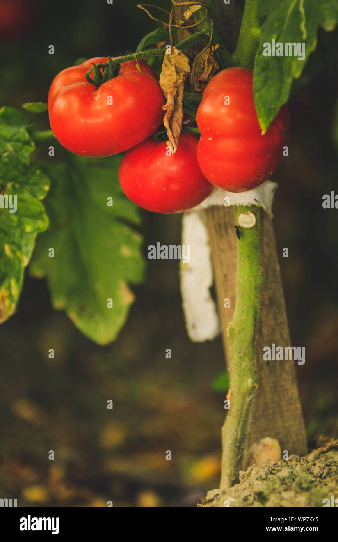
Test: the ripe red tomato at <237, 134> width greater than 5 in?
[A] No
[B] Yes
A

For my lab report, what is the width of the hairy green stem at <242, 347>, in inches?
0.7 in

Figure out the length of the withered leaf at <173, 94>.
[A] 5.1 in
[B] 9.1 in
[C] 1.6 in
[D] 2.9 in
D

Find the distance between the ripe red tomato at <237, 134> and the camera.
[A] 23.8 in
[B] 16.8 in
B

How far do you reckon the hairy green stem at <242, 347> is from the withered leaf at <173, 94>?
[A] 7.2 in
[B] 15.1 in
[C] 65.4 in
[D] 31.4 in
A

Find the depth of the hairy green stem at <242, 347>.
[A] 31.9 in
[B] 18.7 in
B

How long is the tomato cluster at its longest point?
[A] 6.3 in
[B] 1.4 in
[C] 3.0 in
A

